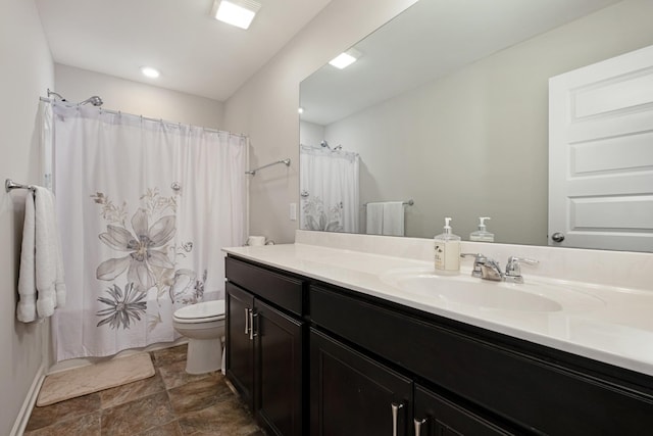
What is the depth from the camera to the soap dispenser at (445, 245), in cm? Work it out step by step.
Opposite edges: (447, 217), (447, 273)
Actual size across the line of sight ≈ 19.9 cm
Apparent size = 273 − 217 = 56 px
Focal length ≈ 290 px
Distance = focal length × actual size / apparent size = 290 × 19.9 / 56 = 103.1 cm
